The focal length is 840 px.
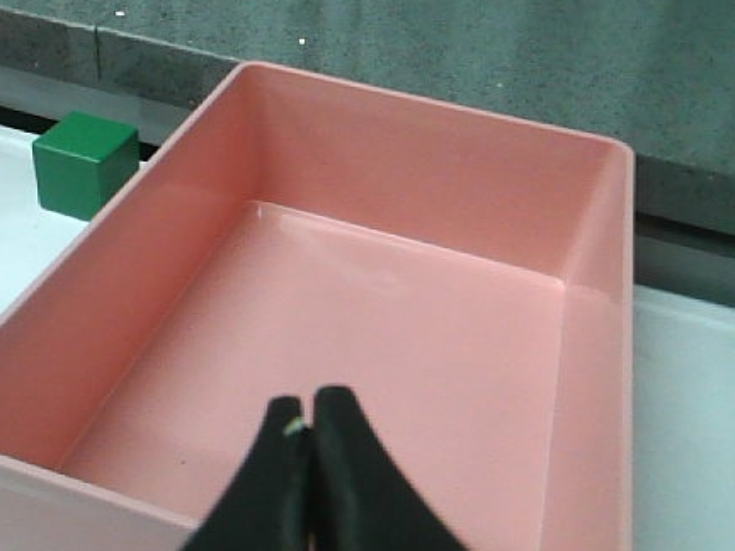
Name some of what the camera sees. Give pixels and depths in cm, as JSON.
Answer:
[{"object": "pink bin", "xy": [278, 145], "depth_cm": 53.1}]

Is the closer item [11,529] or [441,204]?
[11,529]

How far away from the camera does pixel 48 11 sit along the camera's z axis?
543 millimetres

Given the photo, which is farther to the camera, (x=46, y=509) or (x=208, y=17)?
(x=208, y=17)

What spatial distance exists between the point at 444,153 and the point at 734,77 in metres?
0.24

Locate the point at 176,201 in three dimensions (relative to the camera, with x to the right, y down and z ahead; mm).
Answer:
(-102, -39, 439)

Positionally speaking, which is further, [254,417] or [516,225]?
[516,225]

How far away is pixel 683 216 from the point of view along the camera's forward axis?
0.52 m

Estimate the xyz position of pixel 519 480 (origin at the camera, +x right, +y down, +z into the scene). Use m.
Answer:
(0.072, 0.098, 0.417)

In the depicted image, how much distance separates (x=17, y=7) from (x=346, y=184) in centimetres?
25.2

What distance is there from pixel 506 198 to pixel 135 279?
23.1 centimetres

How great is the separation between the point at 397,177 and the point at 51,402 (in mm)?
256

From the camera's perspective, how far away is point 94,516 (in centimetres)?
27.0

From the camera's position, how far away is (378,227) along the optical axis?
0.55 meters

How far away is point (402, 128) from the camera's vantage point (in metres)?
0.51

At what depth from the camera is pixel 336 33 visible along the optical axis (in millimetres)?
581

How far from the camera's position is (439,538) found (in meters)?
0.08

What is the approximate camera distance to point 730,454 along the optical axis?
1.497 ft
